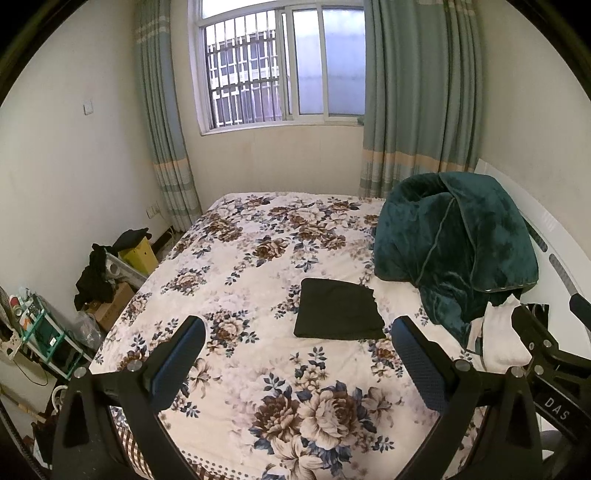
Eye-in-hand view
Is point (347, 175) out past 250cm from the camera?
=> no
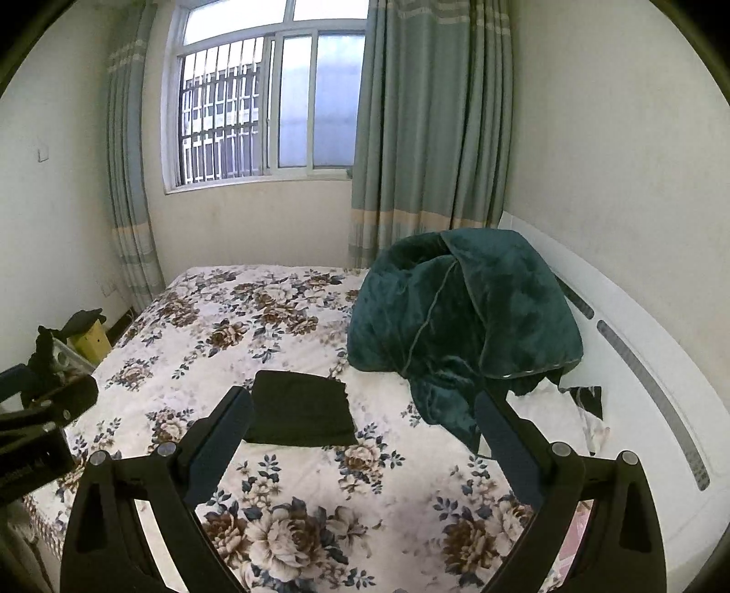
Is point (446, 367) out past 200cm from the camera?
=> no
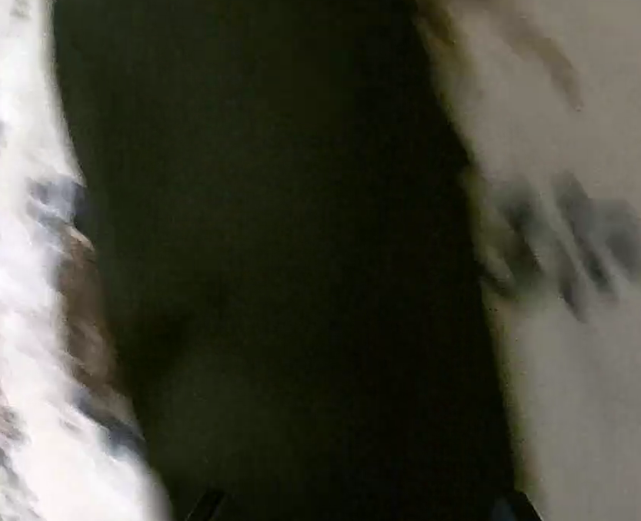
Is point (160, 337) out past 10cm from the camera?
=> yes
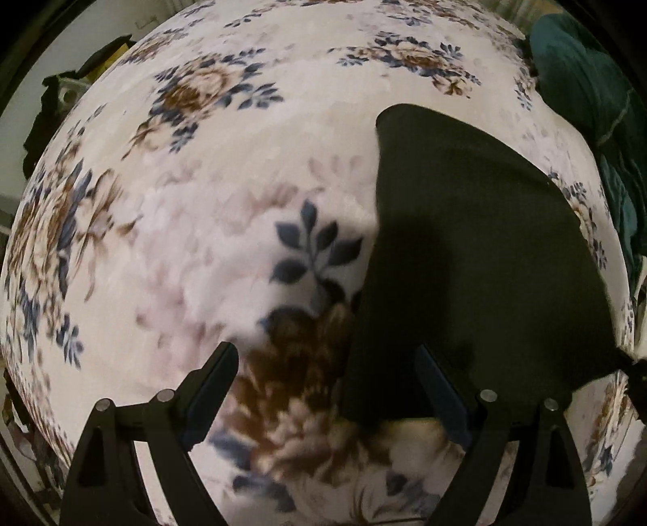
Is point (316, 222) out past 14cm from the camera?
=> yes
